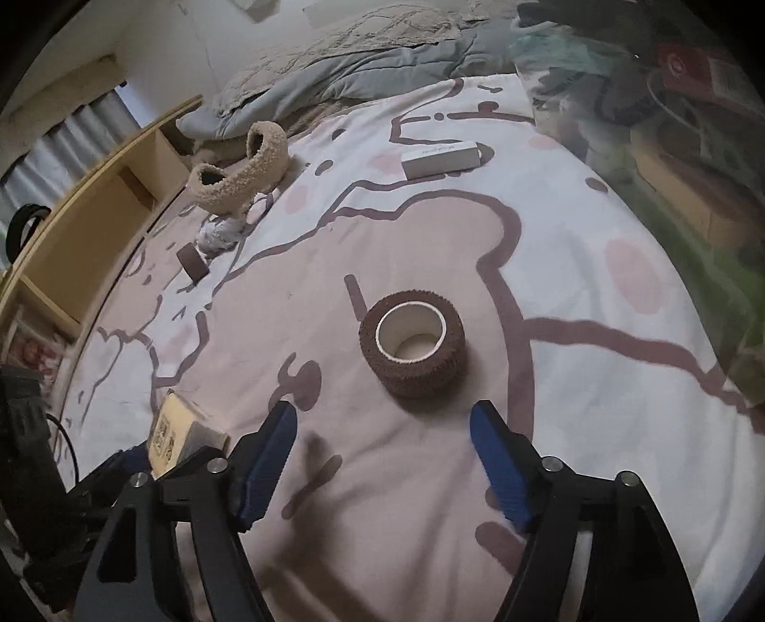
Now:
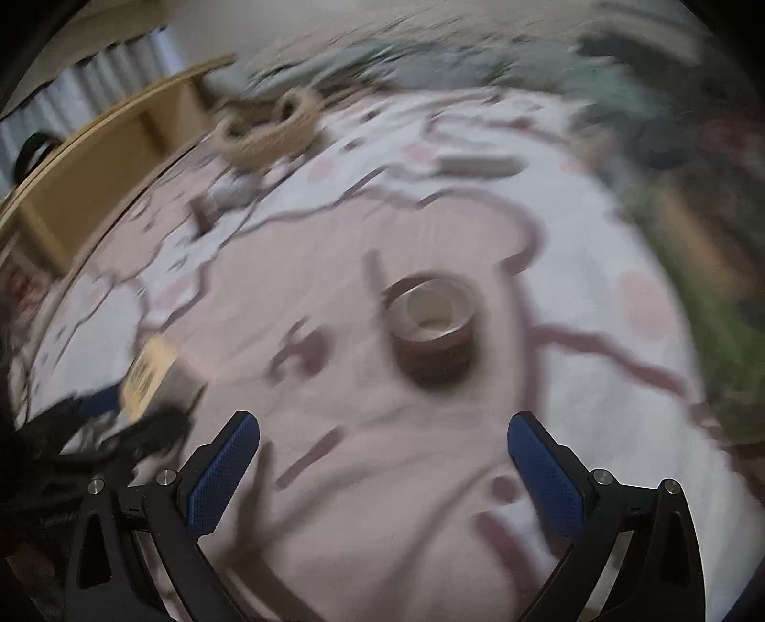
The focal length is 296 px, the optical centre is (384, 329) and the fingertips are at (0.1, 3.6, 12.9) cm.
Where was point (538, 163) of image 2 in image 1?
[505, 147]
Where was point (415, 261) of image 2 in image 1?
[395, 275]
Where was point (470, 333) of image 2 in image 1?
[452, 346]
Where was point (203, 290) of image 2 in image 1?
[205, 337]
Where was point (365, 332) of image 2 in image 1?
[349, 362]
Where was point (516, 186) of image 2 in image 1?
[485, 177]
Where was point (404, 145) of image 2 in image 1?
[372, 157]
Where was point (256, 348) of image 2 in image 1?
[256, 390]
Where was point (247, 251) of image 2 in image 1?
[238, 294]
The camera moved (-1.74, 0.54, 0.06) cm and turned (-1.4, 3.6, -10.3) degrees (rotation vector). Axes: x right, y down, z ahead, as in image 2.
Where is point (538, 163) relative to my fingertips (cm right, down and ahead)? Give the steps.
Same point in image 1: (505, 147)
Lens distortion: too large to triangulate
Depth ≈ 21.8 cm
Right of the camera ≈ 14.5 cm
Down from the camera ≈ -15.6 cm
Offset = (right, down, depth) - fingertips = (14.5, -15.6, 21.8) - (0.1, 3.6, 12.9) = (14.4, -19.2, 8.9) cm
Is that point where the fingertips would close? no
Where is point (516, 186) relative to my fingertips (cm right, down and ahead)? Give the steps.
Same point in image 1: (485, 177)
Lens distortion: too large to triangulate
Depth ≈ 19.9 cm
Right of the camera ≈ 10.5 cm
Down from the camera ≈ -11.4 cm
Offset = (right, down, depth) - fingertips = (10.5, -11.4, 19.9) - (0.1, 3.6, 12.9) = (10.4, -15.0, 7.0) cm
Is that point where the fingertips would close? no
